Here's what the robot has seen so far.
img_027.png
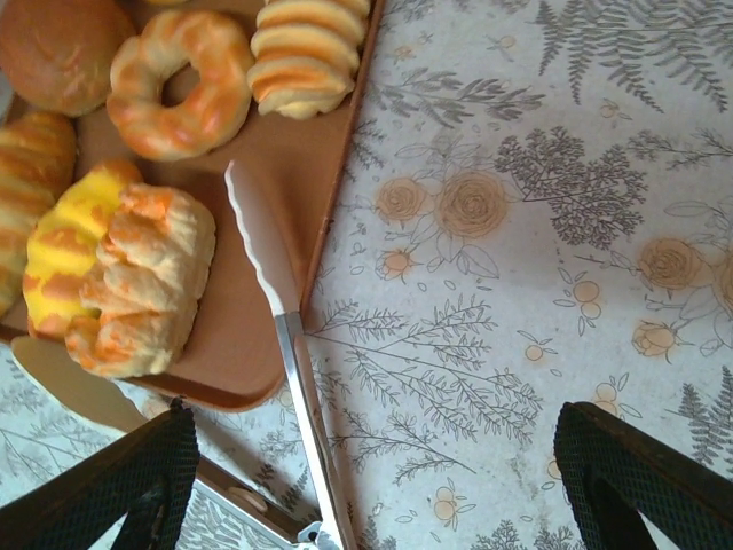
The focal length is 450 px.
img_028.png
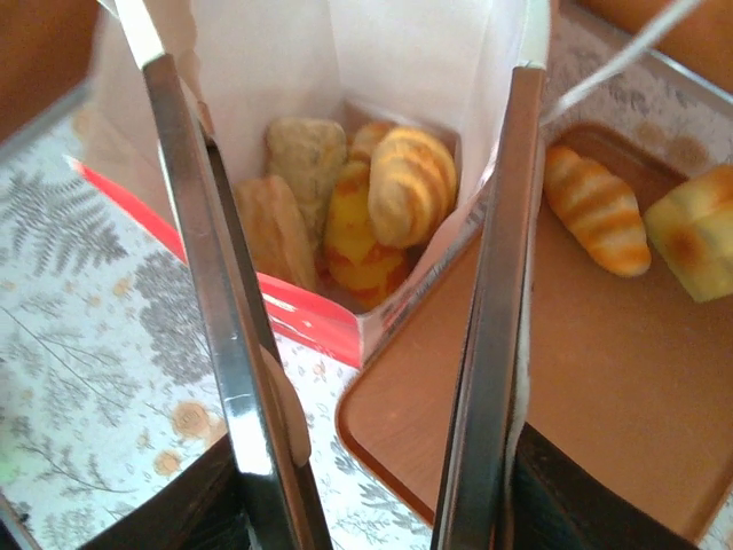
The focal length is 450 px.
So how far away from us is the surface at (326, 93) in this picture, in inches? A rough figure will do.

Approximately 14 in

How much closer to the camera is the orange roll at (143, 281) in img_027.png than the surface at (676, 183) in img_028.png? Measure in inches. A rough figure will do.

7 in

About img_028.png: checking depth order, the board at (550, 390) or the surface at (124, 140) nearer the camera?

The surface at (124, 140)

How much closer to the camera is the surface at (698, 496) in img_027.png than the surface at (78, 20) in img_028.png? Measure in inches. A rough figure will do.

17 in

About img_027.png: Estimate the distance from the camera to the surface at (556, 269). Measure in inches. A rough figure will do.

Approximately 9 in

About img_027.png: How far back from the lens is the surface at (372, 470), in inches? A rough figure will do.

Approximately 9 in

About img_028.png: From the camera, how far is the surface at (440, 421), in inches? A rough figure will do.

Approximately 14 in

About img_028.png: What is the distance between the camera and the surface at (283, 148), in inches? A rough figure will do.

Approximately 12 in

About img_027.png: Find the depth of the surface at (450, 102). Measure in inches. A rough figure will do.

Approximately 11 in

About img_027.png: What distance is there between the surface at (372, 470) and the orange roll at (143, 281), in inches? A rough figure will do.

Approximately 6 in

